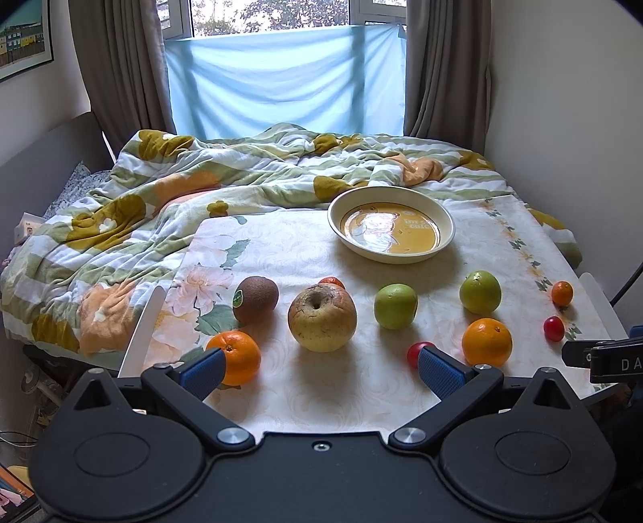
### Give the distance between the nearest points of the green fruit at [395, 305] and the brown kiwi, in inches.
4.2

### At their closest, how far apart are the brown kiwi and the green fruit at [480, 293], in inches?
8.5

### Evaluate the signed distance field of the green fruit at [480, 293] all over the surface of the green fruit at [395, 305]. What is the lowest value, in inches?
2.7

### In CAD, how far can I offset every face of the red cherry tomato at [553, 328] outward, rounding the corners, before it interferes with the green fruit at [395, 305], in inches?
7.2

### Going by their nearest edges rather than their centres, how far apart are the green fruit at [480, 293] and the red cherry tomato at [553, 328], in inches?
2.9

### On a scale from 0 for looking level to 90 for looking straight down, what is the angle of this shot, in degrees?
42

